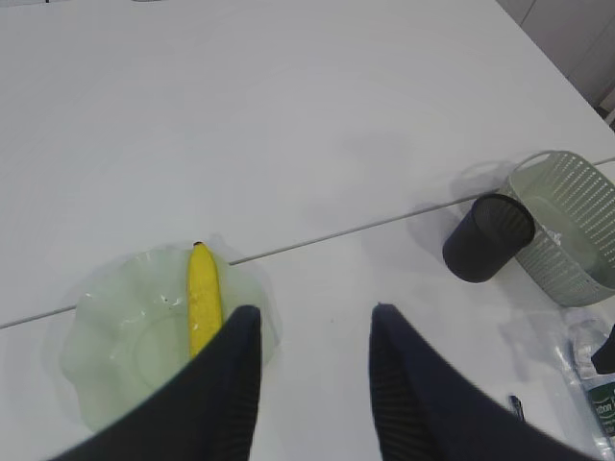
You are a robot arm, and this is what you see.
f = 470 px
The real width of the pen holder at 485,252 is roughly 8.0 centimeters.
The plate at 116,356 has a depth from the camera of 53.3 centimeters.
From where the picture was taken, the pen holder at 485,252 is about 60.2 centimeters away.
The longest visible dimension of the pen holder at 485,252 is 13.0 centimeters.
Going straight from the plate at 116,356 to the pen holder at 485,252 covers 45.9 centimeters.
